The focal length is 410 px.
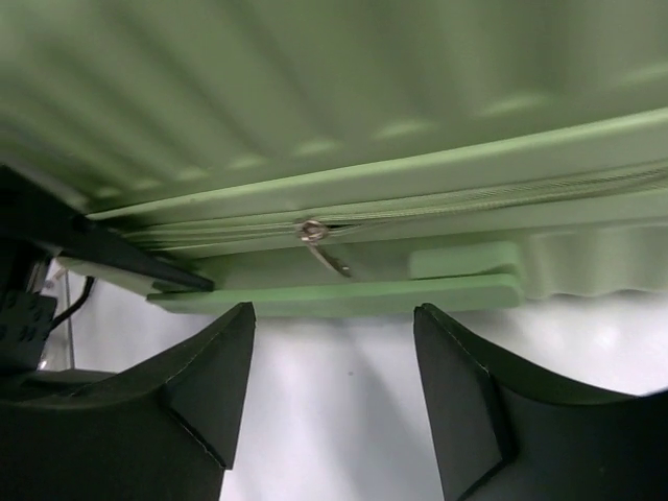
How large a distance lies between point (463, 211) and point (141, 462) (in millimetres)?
111

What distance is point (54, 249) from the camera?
0.579 feet

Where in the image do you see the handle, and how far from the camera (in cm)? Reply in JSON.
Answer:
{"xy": [346, 296], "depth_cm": 18.6}

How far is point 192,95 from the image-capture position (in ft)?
0.391

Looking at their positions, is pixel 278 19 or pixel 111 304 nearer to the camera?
pixel 278 19

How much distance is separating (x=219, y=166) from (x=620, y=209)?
0.132m

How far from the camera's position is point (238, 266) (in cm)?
21.7

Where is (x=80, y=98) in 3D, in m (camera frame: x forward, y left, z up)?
(0.127, 0.082, 0.049)

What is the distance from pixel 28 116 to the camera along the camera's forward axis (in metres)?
0.138

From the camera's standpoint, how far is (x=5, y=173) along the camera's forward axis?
14.7 centimetres

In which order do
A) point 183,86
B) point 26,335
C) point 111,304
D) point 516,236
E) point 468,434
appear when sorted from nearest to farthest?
1. point 468,434
2. point 183,86
3. point 516,236
4. point 26,335
5. point 111,304

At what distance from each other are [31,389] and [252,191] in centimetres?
12.4

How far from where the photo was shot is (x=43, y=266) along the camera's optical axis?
0.202 meters

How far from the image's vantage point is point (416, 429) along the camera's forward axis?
23.2 cm

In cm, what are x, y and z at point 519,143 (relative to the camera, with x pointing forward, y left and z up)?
(11.0, -4.8, 3.0)

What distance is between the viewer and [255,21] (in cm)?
9.6

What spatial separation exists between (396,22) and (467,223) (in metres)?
0.073

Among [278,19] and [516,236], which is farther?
[516,236]
